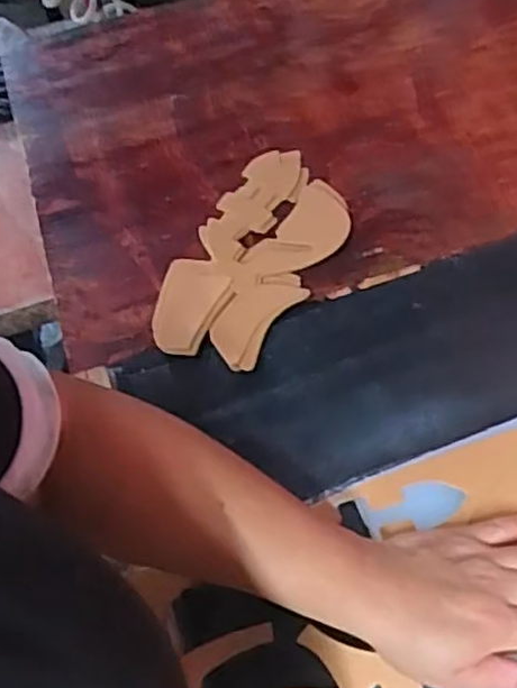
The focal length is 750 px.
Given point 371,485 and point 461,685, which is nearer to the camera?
point 461,685

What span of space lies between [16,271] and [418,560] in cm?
68.1

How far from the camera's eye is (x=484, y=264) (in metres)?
0.596

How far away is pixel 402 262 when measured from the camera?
0.611m

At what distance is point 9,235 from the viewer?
3.112 ft

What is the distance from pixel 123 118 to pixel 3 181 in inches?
12.49

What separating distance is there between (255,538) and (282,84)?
1.589 ft

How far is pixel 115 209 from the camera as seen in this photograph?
66.5 centimetres

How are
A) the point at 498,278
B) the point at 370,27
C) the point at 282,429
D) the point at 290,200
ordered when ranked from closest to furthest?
the point at 282,429
the point at 498,278
the point at 290,200
the point at 370,27

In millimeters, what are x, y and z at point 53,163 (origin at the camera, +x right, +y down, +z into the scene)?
(-189, -168, 702)

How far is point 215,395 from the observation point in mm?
551

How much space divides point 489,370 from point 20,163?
2.366ft

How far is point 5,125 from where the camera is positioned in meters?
1.030

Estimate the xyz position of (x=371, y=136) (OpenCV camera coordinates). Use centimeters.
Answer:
(10.4, -19.1, 68.5)

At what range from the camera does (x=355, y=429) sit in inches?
20.64

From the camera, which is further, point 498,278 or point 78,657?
point 498,278

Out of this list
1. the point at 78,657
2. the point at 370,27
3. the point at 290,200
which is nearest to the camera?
the point at 78,657

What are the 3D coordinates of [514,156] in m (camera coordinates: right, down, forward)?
(0.228, -0.168, 0.662)

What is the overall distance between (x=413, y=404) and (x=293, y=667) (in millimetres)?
193

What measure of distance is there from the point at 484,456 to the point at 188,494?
203mm

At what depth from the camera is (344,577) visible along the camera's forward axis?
0.412 meters

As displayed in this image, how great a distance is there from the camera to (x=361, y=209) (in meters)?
0.636

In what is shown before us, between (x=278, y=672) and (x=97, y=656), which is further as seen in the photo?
(x=278, y=672)
